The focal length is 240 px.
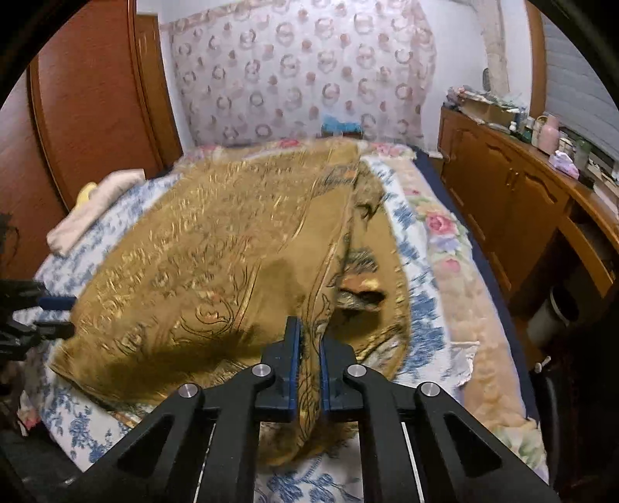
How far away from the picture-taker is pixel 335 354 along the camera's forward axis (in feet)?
0.305

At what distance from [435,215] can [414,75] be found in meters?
1.480

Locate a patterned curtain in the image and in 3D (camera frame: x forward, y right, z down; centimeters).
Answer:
(302, 77), at (151.1, -5.5, -150.7)

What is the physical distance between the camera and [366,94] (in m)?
1.538

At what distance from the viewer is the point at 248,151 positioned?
4.286 ft

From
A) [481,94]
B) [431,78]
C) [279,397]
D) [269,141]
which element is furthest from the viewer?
[269,141]

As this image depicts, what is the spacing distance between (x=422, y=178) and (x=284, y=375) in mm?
1138

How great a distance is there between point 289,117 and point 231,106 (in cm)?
53.8

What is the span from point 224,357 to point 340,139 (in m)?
1.500

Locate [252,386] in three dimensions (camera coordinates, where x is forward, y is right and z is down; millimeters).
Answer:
(70, -18, 40)

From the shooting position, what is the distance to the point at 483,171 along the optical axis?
1.088 m

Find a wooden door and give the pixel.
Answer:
[97,97]

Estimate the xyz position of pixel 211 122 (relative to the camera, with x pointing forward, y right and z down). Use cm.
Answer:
(181.7, -90.6, -132.8)

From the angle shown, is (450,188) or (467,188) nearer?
(467,188)

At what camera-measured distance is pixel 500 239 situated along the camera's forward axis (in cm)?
100.0

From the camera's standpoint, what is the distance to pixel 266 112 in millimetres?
1742

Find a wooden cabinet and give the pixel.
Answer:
[515, 217]

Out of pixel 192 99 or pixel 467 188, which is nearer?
pixel 467 188

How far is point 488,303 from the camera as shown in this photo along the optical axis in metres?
0.480

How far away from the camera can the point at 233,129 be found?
1.872 m
